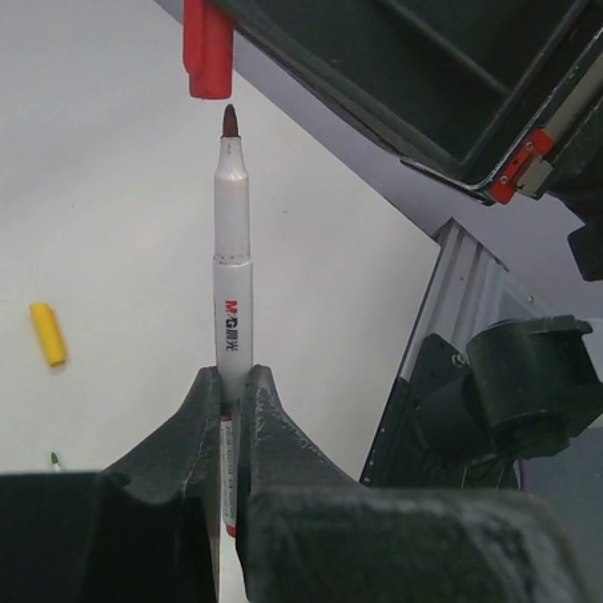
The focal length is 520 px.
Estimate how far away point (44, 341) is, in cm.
31.9
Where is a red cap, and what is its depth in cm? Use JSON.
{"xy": [208, 28], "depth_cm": 12.4}
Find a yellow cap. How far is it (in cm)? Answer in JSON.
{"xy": [41, 313], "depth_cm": 32.5}
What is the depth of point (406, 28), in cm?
12.6
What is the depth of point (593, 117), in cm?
12.7
